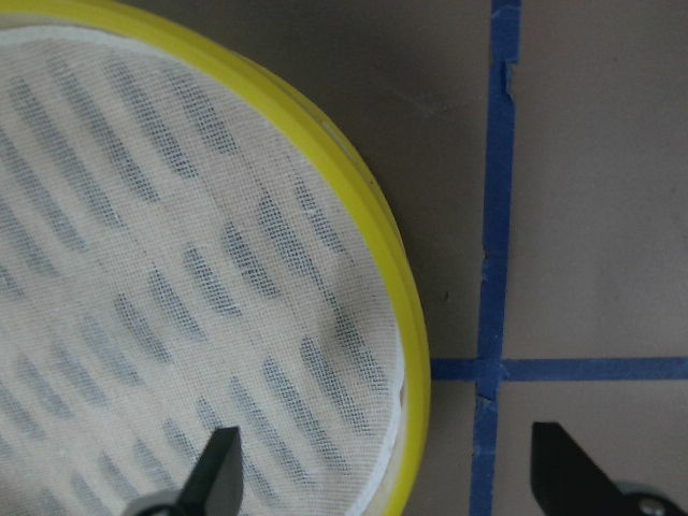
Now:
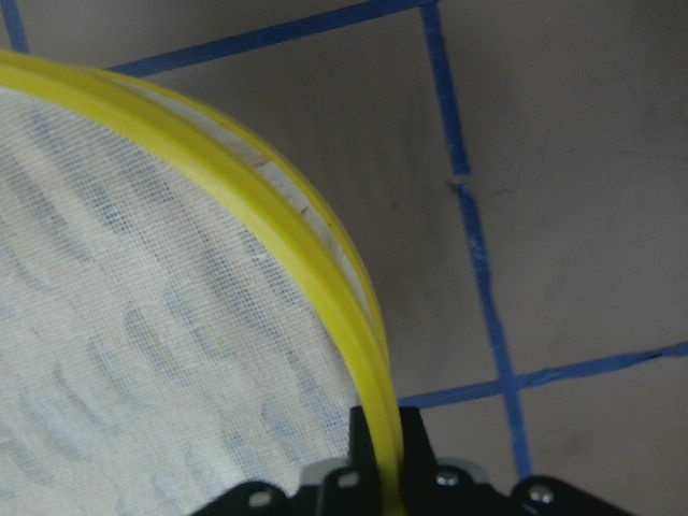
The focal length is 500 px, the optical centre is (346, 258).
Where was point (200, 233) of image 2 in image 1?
moved
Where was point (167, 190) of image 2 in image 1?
moved
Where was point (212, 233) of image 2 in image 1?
moved
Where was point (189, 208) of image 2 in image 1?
moved
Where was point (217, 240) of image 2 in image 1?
moved
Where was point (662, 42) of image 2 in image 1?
out of view
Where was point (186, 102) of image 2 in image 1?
moved
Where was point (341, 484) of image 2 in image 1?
on the gripper
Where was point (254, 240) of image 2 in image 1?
moved
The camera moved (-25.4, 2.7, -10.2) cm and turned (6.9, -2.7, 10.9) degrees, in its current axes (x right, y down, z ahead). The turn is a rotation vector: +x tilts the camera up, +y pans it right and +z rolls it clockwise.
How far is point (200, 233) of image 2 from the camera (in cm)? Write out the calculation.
Match in image 1: it moved, so can't triangulate
Depth ≈ 14.2 cm
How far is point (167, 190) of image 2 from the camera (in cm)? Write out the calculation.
Match in image 1: it moved, so can't triangulate
Depth ≈ 13.8 cm
